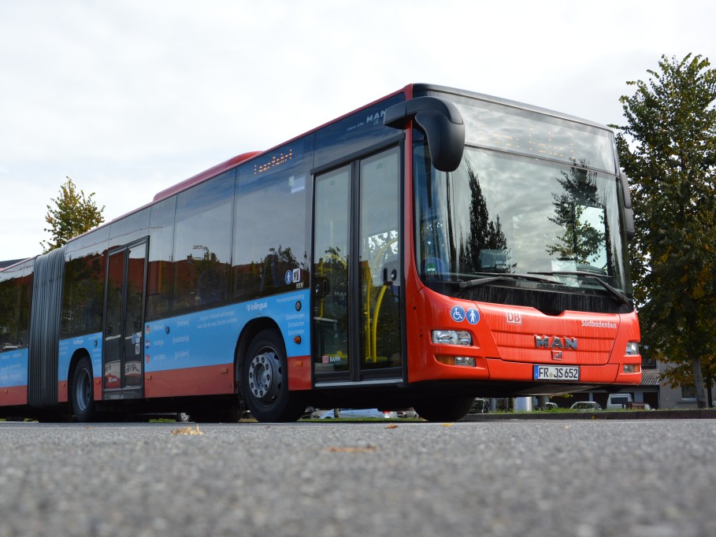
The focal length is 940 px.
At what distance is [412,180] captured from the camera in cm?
926

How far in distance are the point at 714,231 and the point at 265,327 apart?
14438mm

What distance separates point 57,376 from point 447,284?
34.5 ft

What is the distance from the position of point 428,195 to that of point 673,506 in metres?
6.34

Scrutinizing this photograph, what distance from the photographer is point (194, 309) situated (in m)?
12.7

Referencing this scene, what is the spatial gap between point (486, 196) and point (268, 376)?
3.39 metres

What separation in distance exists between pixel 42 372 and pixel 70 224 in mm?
16943

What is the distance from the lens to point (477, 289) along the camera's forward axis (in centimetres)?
919

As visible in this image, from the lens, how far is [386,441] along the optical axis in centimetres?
573

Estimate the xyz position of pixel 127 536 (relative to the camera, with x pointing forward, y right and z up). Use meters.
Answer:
(2.66, -0.65, -0.76)

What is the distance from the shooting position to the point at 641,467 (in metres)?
4.01

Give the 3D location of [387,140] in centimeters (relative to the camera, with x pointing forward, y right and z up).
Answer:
(967, 30, 131)

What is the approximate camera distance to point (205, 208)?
512 inches

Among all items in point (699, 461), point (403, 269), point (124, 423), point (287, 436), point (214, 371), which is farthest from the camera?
point (124, 423)

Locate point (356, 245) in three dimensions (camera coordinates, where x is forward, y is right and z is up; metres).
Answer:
(9.94, -0.02, 0.25)

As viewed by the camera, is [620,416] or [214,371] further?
[620,416]

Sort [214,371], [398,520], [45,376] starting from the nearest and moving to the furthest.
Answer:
[398,520] < [214,371] < [45,376]

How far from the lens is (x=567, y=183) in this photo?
10.3 meters

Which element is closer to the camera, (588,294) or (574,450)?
(574,450)

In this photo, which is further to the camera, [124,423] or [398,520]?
[124,423]

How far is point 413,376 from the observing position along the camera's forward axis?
9040 mm

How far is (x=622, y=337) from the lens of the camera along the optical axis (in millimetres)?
10279

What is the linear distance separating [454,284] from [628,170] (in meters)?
16.5
